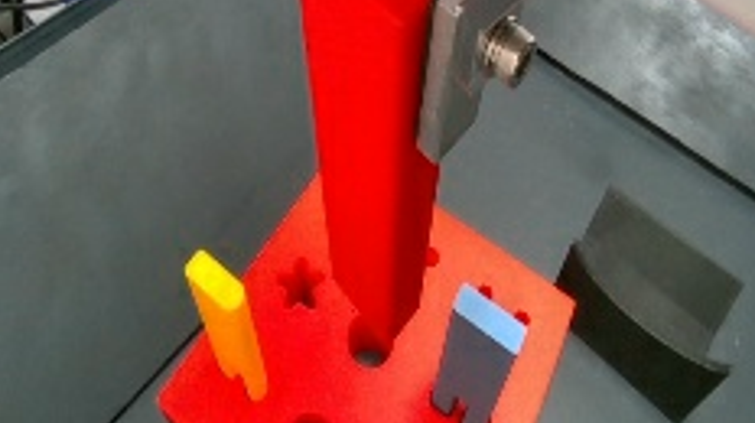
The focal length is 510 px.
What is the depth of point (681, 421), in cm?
40.3
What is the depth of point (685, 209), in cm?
50.5
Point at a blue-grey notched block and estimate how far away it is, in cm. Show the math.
Location: (483, 340)
Edge pixels: (442, 350), (506, 376)
Span in pixels = √((506 - 442)² + (376 - 350)²) = 69 px
Physical span ≈ 3.9 cm
Distance = focal length · physical span / span in pixels = 510 · 3.9 / 69 = 28.8 cm
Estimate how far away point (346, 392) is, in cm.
36.6
